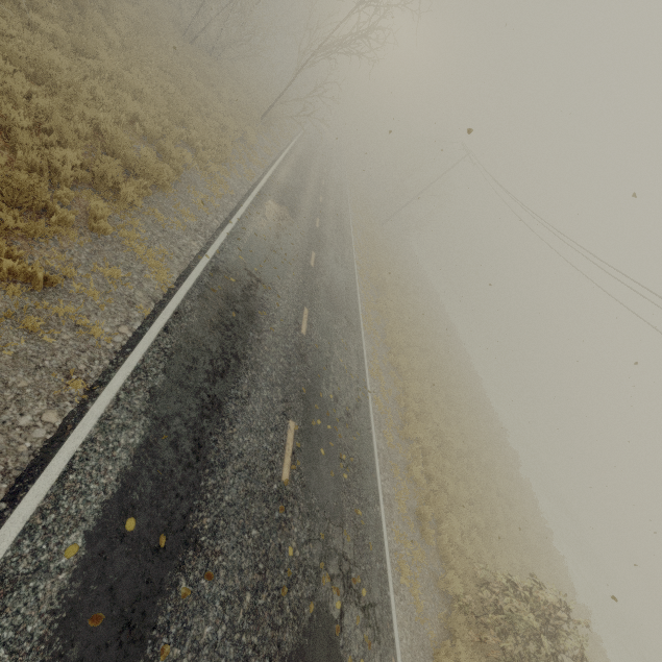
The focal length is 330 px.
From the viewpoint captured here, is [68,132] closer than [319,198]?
Yes

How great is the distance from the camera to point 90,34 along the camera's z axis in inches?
425

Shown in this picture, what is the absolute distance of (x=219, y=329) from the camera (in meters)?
7.88

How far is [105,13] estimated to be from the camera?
42.8 ft

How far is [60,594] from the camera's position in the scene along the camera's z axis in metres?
3.61

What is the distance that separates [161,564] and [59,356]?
339 centimetres

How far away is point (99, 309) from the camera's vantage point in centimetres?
606

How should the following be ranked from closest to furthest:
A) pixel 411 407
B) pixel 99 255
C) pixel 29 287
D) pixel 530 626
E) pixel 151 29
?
pixel 29 287 < pixel 99 255 < pixel 530 626 < pixel 411 407 < pixel 151 29

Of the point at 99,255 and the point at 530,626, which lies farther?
the point at 530,626

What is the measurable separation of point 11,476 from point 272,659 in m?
4.27

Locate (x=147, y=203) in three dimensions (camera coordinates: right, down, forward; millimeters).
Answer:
(-4820, -3346, 8789)

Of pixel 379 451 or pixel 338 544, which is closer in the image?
pixel 338 544

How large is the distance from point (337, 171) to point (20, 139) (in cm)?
3464

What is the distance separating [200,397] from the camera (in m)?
6.40

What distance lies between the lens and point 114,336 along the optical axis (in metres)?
5.95

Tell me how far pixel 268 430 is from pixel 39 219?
18.5 feet

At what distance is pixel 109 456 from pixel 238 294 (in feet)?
17.6

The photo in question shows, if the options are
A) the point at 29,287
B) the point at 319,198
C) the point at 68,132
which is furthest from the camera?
the point at 319,198

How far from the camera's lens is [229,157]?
15138 millimetres
